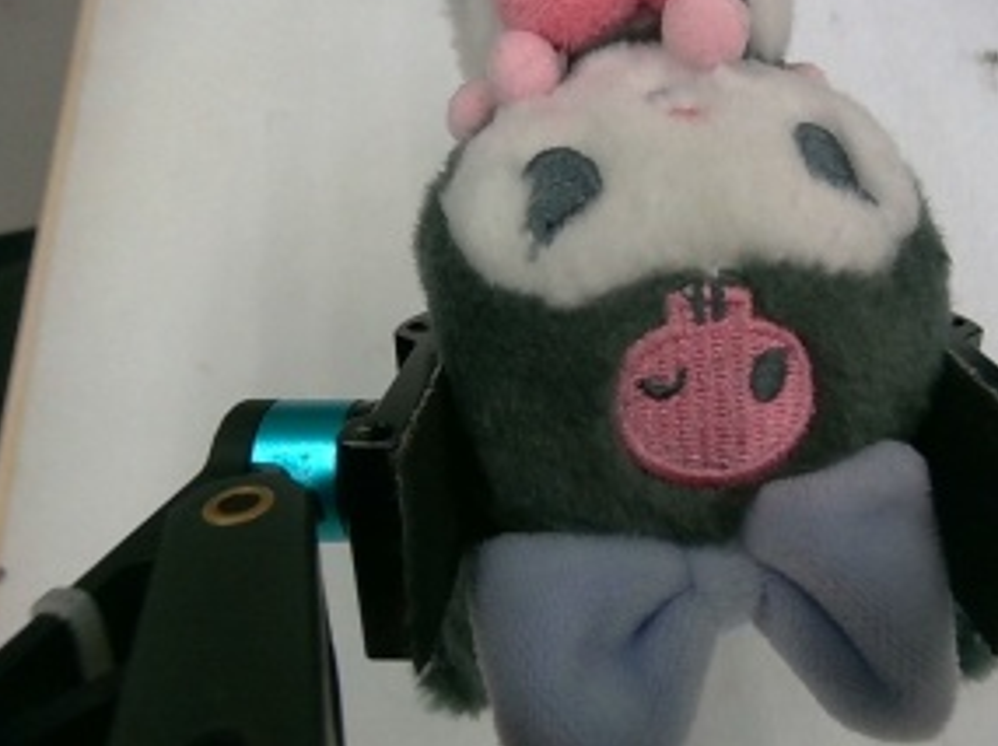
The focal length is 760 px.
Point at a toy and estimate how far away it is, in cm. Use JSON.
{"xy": [684, 264], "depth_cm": 6.1}
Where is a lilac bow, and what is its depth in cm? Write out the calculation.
Position in the image: (600, 614)
Edge pixels: (485, 671), (945, 581)
Apparent span = √((945 - 485)² + (671 - 581)²) = 469 px
Physical span ≈ 4.2 cm
Depth = focal length · physical span / apparent span = 760 · 4.2 / 469 = 6.8 cm
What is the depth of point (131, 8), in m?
0.24
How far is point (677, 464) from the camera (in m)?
0.06
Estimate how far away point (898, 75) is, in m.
0.21
